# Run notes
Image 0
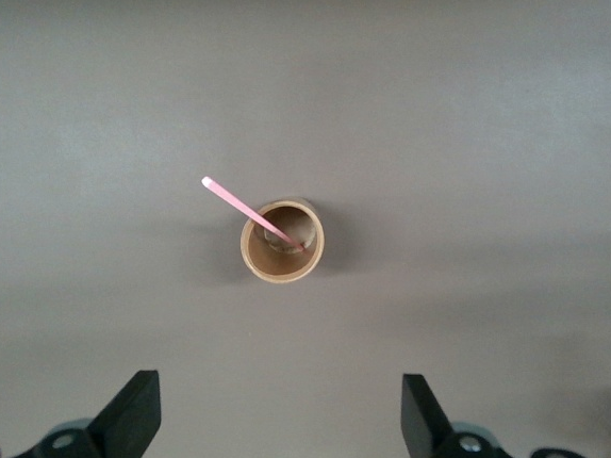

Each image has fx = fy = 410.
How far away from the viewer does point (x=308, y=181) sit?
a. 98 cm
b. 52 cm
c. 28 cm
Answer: b
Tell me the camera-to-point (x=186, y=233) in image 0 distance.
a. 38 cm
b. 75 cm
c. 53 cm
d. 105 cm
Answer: c
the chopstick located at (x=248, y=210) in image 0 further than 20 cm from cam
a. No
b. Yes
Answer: b
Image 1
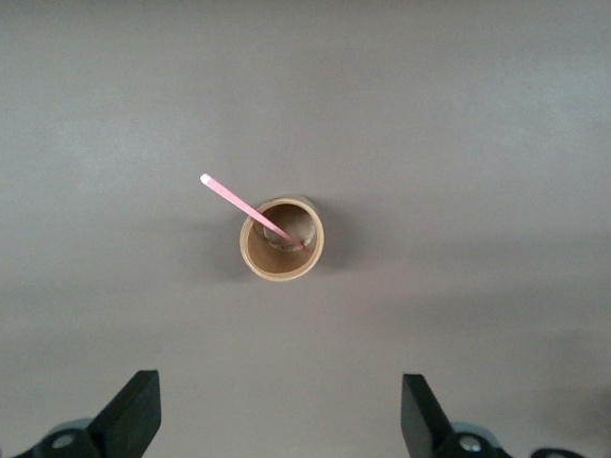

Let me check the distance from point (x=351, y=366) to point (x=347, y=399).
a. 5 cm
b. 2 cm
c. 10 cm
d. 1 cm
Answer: a
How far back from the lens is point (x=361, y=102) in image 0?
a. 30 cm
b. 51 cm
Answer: b
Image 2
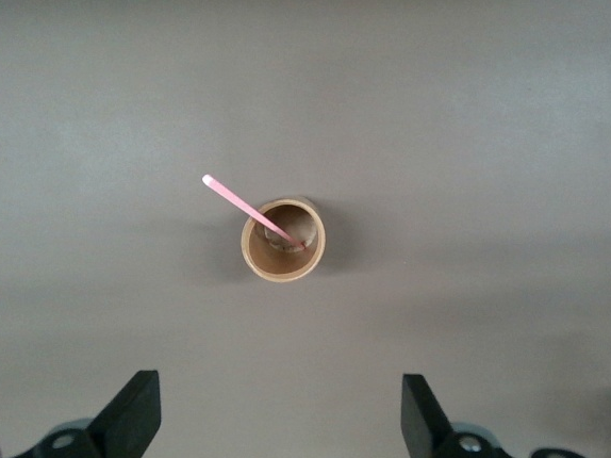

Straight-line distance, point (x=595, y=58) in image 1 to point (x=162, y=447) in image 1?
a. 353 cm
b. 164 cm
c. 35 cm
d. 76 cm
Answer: d
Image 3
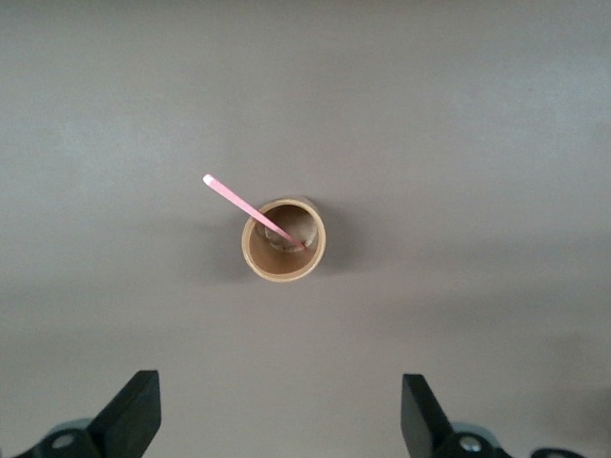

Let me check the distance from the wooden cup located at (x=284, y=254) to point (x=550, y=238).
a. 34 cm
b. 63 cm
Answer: a
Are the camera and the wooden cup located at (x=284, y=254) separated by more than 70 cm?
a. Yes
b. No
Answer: b
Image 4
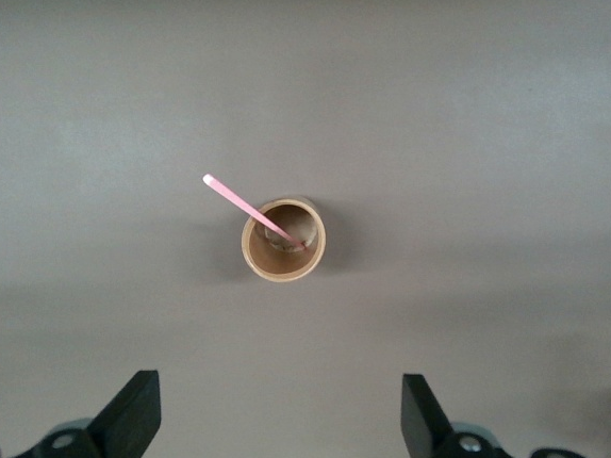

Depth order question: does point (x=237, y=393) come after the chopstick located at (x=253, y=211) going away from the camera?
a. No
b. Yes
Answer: b
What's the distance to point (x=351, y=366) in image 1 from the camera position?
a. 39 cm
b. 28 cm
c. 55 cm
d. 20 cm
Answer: c
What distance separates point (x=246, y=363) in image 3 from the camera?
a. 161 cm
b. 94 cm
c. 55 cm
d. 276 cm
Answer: c
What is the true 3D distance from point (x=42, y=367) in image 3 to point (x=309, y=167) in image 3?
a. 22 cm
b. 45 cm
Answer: b
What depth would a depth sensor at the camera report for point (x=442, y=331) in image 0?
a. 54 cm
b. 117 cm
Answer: a
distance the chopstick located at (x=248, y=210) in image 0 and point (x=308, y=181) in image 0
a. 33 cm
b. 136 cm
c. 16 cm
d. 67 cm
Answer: c
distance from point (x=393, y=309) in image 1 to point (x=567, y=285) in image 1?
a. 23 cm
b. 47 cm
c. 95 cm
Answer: a
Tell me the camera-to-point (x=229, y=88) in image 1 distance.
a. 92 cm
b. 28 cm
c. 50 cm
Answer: c
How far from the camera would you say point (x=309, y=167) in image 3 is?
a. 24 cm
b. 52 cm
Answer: b
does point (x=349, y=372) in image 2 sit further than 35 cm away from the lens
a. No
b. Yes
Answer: b
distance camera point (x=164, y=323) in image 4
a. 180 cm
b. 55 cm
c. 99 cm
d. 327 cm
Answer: b
